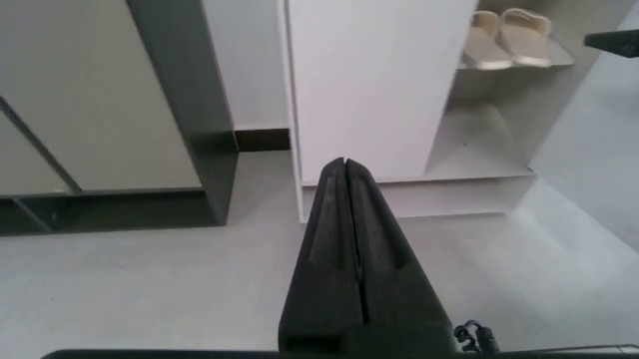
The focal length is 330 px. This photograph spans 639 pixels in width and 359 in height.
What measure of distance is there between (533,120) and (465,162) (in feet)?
0.429

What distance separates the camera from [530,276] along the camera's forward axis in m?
0.565

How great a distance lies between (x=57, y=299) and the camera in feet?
1.801

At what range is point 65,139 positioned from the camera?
0.466m

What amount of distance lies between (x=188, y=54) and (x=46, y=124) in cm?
21.7

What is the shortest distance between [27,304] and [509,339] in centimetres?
78.6

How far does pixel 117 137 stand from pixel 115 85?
8.7 cm

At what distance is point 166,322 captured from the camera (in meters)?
0.525

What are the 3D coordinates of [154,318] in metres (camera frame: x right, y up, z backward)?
(-0.267, -0.219, -0.529)

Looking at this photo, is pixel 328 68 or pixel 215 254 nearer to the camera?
pixel 328 68

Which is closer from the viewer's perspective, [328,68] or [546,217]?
[328,68]

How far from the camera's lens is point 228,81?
2.212 feet

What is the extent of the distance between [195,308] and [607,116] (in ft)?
2.202

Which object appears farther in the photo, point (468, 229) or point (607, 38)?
point (468, 229)

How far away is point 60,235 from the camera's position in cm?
62.5

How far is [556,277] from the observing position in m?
0.564

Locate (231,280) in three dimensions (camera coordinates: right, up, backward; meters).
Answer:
(-0.152, -0.169, -0.570)

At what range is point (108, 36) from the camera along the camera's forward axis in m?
0.373

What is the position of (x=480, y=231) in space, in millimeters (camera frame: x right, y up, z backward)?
(310, -91, -622)

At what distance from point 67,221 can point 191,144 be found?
1.114ft

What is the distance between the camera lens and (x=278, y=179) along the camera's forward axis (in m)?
0.714
